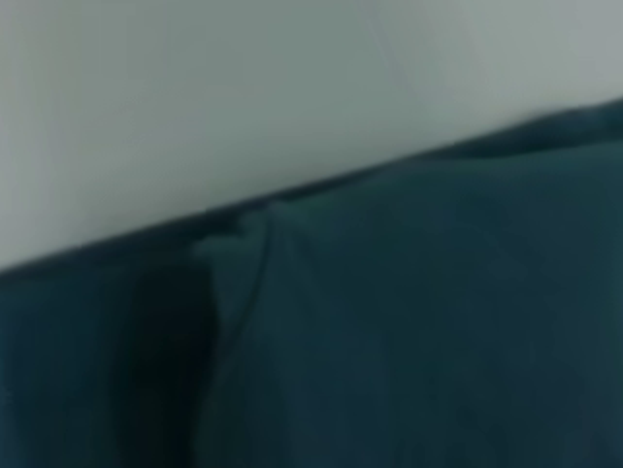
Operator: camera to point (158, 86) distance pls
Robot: approximately 24.3 cm
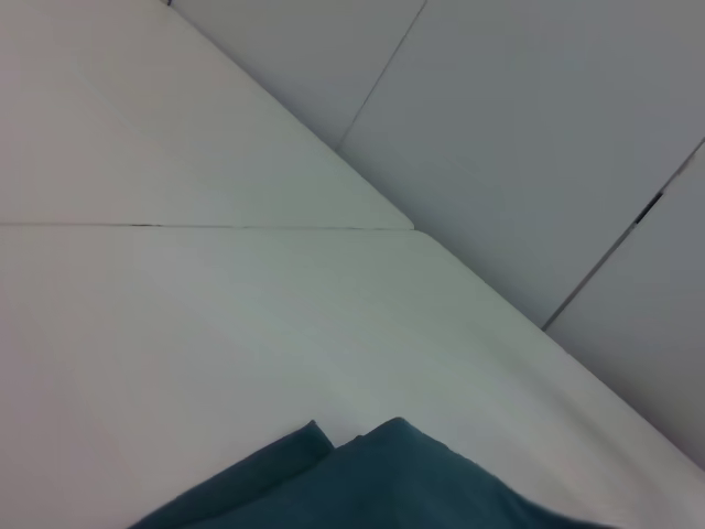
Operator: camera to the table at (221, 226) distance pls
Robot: approximately 55.8 cm
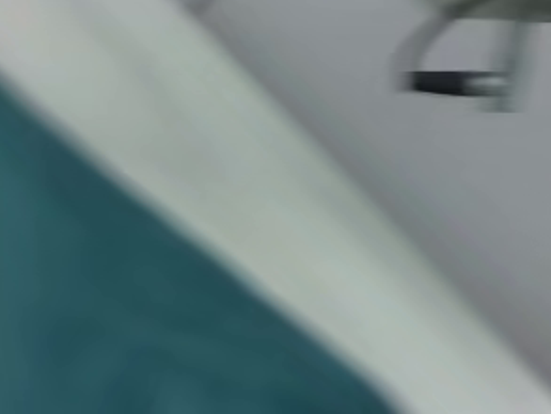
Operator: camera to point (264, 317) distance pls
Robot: approximately 47.2 cm
